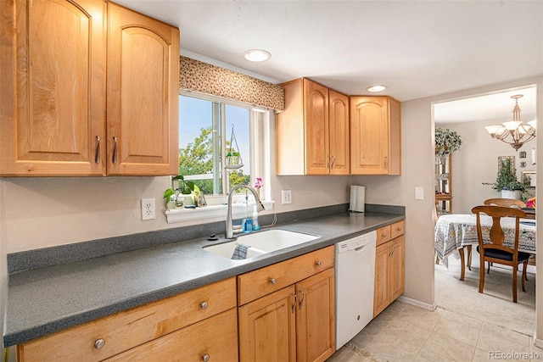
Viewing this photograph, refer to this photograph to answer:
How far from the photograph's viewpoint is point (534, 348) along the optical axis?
2031 millimetres

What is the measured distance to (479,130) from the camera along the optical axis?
191 inches

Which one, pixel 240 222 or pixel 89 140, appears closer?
pixel 89 140

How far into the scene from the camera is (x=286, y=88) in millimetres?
2236

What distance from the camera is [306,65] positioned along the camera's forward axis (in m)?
1.89

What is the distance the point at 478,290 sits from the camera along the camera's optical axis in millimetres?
3000

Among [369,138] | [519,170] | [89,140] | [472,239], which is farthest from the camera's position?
[519,170]

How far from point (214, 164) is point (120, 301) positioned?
4.08 ft

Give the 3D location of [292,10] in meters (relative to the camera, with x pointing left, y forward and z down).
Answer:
(-0.10, 1.27, -0.80)

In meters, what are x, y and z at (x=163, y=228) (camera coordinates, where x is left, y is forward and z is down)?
(0.65, 1.64, 0.29)

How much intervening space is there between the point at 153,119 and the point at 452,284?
142 inches

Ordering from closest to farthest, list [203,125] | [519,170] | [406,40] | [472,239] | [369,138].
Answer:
[406,40]
[203,125]
[369,138]
[472,239]
[519,170]

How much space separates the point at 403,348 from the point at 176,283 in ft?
6.14

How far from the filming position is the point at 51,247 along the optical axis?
127 cm

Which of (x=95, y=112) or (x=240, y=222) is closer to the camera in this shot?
(x=95, y=112)

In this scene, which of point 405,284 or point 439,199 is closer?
point 405,284

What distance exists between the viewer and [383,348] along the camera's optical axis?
2025 mm

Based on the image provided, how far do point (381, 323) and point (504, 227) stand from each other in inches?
71.2

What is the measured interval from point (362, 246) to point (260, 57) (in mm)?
1526

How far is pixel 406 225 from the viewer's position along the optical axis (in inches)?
109

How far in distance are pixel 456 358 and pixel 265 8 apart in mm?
2533

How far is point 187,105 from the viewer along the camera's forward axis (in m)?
1.87

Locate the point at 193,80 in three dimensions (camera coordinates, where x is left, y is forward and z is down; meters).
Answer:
(0.47, 1.66, -0.61)
